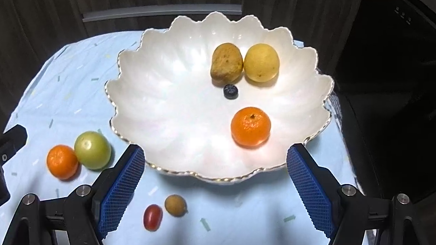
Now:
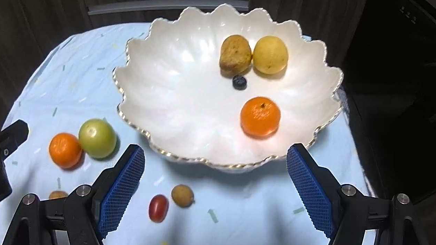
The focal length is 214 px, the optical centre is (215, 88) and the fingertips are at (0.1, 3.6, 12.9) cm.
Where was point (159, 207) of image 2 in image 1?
[153, 217]
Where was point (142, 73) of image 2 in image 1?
[134, 84]
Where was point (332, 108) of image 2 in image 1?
[323, 118]
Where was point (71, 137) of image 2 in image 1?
[67, 148]
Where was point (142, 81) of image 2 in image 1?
[134, 92]
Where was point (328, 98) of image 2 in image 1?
[319, 106]
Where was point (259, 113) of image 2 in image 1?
[248, 123]
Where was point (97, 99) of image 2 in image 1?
[92, 111]
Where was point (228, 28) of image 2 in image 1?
[220, 36]
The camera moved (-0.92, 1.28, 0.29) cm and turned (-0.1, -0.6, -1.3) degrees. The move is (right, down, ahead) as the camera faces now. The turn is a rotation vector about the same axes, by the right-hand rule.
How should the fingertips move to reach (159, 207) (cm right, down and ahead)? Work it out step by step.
Match in image 1: (153, 217)
Lens distortion: too large to triangulate
Estimated depth ≈ 18.2 cm
Right of the camera ≈ -5.4 cm
Down from the camera ≈ 11.7 cm
Offset = (right, down, depth) - fingertips = (-5.4, 11.7, 18.2) - (0.1, 3.6, 12.9) = (-5.5, 8.1, 5.3) cm
Is that point where the fingertips would close? no
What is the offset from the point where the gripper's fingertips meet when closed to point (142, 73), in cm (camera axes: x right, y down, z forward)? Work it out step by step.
Match in image 1: (134, 84)
Lens distortion: small
Without the rotation = (134, 84) rotated by (0.1, 0.6, 1.3) degrees = (137, 82)
Shift in y = 82 - 73 = 9 px, too small to triangulate
Estimated depth ≈ 28.0 cm
Right of the camera ≈ -9.9 cm
Down from the camera ≈ -2.1 cm
Offset = (right, down, depth) - fingertips = (-9.9, -2.1, 28.0) - (0.1, 3.6, 12.9) = (-10.0, -5.7, 15.1) cm
Is that point where the fingertips would close? no
